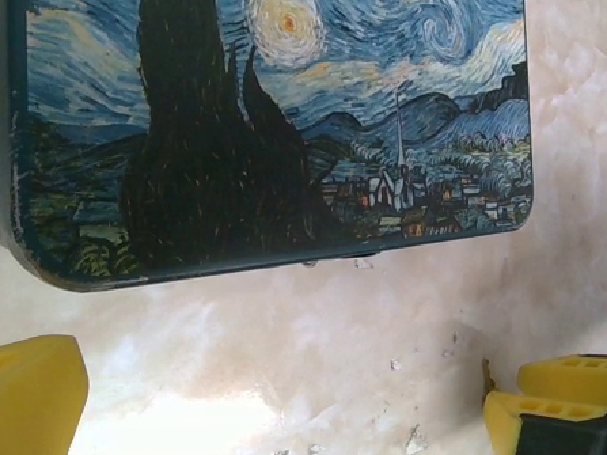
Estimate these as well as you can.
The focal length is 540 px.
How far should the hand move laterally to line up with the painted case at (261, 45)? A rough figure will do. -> Left by 0.02 m
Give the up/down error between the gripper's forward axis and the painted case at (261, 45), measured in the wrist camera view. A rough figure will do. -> Up by 0.04 m
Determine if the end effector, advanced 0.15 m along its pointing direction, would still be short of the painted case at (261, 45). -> No
